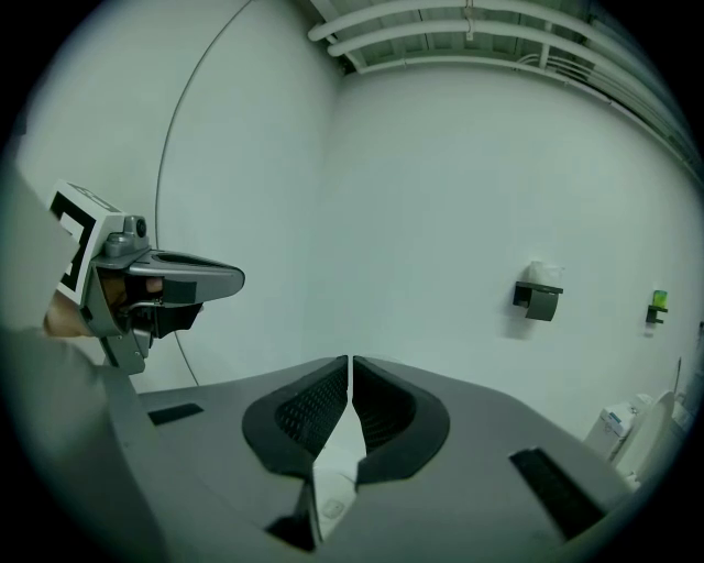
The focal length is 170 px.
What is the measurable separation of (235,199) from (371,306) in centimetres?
73.4

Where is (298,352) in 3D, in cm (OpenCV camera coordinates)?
(-32.8, 45.4, 94.1)

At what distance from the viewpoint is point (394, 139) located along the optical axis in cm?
71.9

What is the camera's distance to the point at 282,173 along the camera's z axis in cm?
67.0

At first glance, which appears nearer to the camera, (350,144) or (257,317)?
(257,317)

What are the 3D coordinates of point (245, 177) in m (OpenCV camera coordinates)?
(-0.412, -0.389, 0.522)

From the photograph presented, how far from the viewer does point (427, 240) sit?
0.683 meters

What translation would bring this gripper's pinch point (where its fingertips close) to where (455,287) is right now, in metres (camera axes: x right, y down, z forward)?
(0.443, -0.013, 0.530)

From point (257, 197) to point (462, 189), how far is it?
87.4 centimetres

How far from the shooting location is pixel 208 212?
0.430m

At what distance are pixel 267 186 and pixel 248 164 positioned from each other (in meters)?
0.125

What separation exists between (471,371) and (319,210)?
1.131m

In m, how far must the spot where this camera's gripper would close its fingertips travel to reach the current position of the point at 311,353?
0.978

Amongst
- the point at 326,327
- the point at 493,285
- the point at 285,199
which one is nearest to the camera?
the point at 493,285

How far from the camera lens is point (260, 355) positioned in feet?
2.249

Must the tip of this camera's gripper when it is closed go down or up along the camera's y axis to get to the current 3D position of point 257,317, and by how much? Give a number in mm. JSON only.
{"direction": "down", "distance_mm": 121}

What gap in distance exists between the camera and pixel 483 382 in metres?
0.567

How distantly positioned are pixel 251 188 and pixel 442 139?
2.982 feet

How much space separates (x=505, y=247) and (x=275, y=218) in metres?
1.003

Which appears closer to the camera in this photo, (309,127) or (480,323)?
(480,323)

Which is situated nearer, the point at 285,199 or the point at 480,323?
the point at 480,323

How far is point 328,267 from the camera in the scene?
2.937 feet

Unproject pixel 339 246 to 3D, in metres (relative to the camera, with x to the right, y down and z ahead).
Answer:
(-0.069, -0.164, 0.864)

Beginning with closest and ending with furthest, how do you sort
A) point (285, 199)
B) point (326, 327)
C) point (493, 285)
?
1. point (493, 285)
2. point (285, 199)
3. point (326, 327)

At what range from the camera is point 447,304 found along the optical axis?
65.2 cm

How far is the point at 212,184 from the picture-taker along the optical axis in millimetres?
419

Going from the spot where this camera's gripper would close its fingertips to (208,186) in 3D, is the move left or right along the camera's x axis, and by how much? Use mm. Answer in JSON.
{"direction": "left", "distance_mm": 470}
